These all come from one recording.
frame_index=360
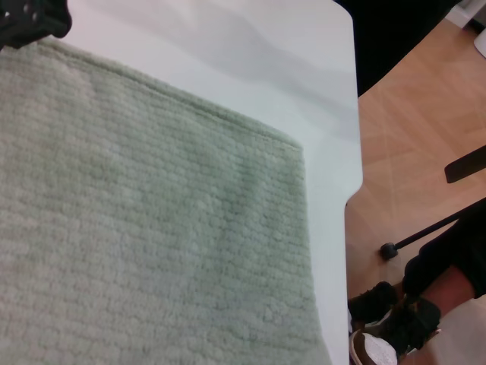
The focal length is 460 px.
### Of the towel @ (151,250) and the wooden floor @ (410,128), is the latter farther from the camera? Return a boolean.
True

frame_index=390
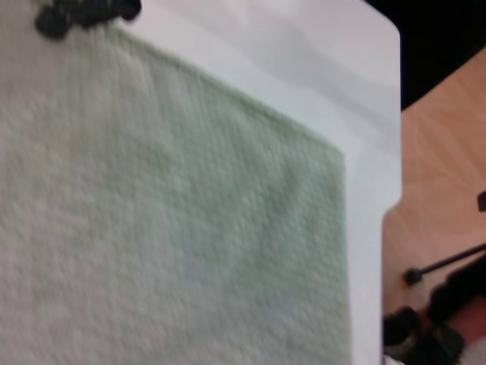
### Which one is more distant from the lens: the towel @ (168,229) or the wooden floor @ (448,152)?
The wooden floor is more distant.

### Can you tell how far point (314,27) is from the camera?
Somewhere near 0.58 meters.

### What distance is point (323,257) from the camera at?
Maybe 0.36 meters.

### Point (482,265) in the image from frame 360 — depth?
It's 1.06 meters away.

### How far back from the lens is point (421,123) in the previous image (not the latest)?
The depth is 2.01 meters.

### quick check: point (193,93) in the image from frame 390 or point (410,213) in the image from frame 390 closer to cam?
The nearer one is point (193,93) in the image from frame 390.

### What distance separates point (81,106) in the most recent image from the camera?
I'd estimate 0.32 meters.

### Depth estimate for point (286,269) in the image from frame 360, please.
Its depth is about 0.34 meters.

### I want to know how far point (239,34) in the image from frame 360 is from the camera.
Approximately 0.52 meters.

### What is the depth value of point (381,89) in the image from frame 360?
Point (381,89) in the image from frame 360 sits about 2.02 meters away.

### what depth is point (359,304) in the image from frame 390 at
Point (359,304) in the image from frame 390 sits about 0.36 meters away.

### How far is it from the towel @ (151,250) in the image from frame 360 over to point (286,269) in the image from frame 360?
Best guess: 0.10 meters.

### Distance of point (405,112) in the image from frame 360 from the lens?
It's roughly 2.00 meters from the lens.

